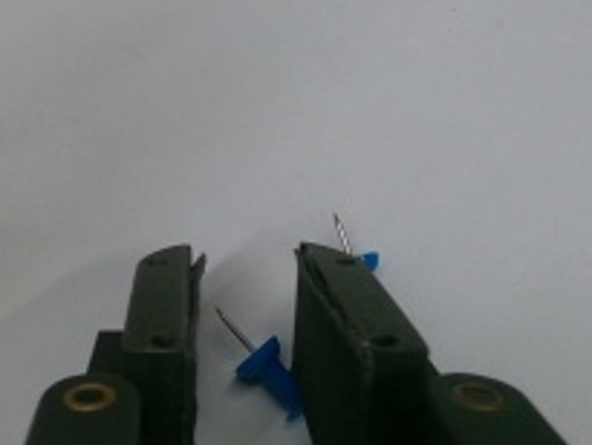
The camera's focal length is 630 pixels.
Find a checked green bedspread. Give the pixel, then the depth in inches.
Checked green bedspread not visible

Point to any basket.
No basket in this image

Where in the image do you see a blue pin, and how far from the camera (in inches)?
(264, 359), 4.3 inches

